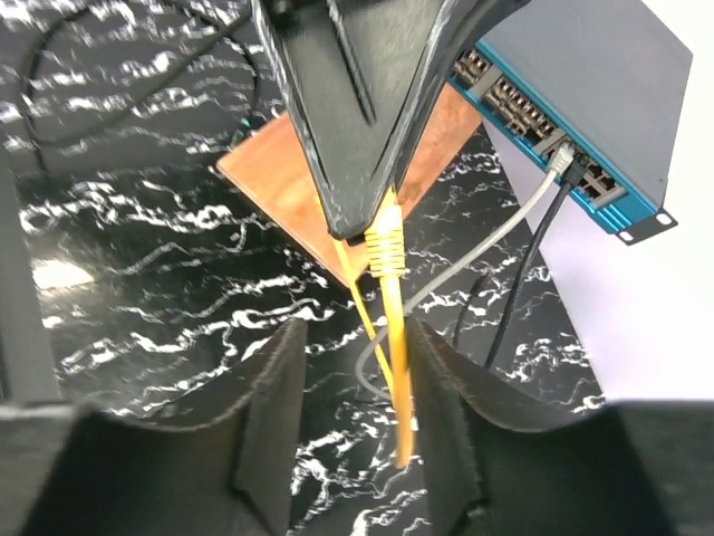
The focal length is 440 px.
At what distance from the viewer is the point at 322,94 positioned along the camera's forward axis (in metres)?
0.135

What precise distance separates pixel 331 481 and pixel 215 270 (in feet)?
0.879

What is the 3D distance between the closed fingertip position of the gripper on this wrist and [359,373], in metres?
0.384

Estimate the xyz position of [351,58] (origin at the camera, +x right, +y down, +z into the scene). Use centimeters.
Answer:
(-0.3, -6.4, 13.1)

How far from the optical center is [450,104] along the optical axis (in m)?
0.756

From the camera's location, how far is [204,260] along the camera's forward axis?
495 mm

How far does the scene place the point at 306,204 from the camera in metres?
0.562

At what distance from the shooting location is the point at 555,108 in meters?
0.318

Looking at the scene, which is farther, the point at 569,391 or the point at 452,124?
the point at 452,124

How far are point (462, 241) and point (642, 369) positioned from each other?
0.328 meters

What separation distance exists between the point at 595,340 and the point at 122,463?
0.780 metres

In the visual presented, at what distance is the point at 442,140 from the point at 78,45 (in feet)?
1.689

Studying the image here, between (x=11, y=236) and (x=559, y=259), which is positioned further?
(x=559, y=259)

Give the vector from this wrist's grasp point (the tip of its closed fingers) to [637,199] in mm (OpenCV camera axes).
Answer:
(212, -75, 179)

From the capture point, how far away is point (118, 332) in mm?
434

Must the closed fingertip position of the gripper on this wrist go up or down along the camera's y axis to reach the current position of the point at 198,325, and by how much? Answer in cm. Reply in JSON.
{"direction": "down", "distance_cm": 3.7}

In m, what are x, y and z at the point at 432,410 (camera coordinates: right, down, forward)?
(0.015, 0.029, 0.093)

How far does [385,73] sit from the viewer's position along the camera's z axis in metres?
0.133

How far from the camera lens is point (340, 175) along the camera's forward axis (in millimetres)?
136

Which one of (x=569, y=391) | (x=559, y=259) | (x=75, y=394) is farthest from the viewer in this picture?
(x=559, y=259)

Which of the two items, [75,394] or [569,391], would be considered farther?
[569,391]

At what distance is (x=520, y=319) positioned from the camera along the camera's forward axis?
26.80 inches

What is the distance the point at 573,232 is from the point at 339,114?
0.659 metres

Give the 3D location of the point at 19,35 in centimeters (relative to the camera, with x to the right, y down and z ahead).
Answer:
(-38.2, -26.6, 48.5)

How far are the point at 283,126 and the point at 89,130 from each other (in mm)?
228

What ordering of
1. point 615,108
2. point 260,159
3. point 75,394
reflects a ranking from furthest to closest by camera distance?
point 260,159 > point 75,394 > point 615,108

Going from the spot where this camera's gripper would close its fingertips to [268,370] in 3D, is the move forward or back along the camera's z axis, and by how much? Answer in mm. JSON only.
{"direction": "back", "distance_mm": 50}
